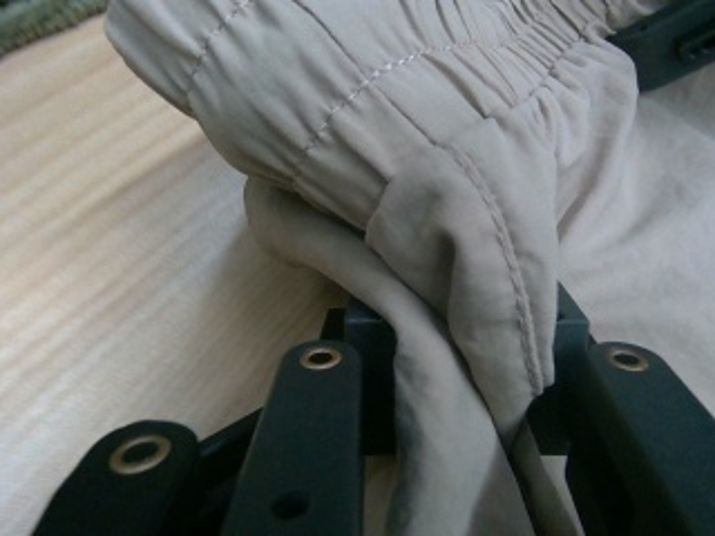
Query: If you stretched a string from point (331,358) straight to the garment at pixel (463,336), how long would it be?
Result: 0.02 m
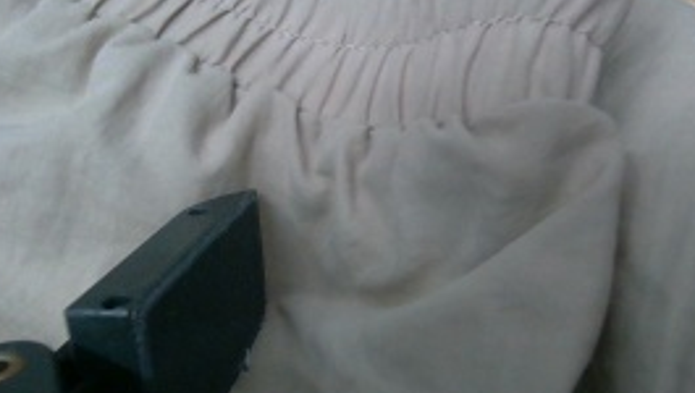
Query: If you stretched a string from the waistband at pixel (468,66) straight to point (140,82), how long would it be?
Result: 0.07 m
